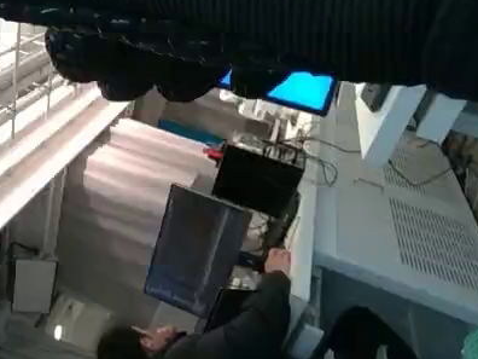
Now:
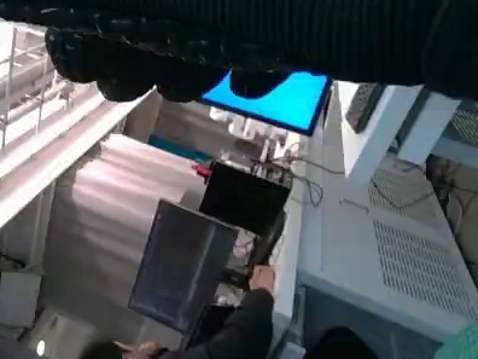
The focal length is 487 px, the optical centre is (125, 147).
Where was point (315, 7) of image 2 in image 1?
on the gripper
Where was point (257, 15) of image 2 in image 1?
on the gripper
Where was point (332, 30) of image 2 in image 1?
on the gripper
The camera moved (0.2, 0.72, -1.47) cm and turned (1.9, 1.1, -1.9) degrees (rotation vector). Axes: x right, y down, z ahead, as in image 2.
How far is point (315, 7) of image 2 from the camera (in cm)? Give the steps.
Match in image 1: it moves with the camera, so can't triangulate
Depth ≈ 5.9 cm
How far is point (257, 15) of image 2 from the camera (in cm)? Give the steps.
Match in image 1: it moves with the camera, so can't triangulate
Depth ≈ 6.1 cm
